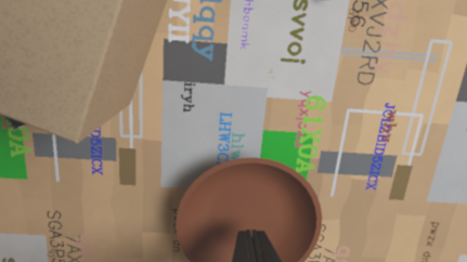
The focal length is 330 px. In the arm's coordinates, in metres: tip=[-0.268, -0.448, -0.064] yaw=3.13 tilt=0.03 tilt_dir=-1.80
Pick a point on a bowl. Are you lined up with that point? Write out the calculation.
Bowl: pixel (247, 207)
Going straight down, the gripper lands at: (247, 217)
Offset right in the picture: about 0.000 m
Offset up in the picture: about 0.007 m
Picture right, in the arm's axes = (cos(yaw), sin(yaw)) = (cos(3.13), sin(3.13)) = (-1.000, 0.012)
Picture up, in the arm's axes = (-sin(yaw), cos(yaw)) = (-0.012, -1.000)
Move = offset right * picture right + offset up * picture up = 0.000 * (-1.000, 0.012) + 0.007 * (-0.012, -1.000) = (0.000, -0.007) m
New position = tip + move = (-0.268, -0.448) + (0.000, -0.007) = (-0.268, -0.455) m
Distance to move = sqrt(0.000^2 + (-0.007)^2) = 0.007 m
Lined up (within 0.02 m)? 0.007 < 0.02, so yes
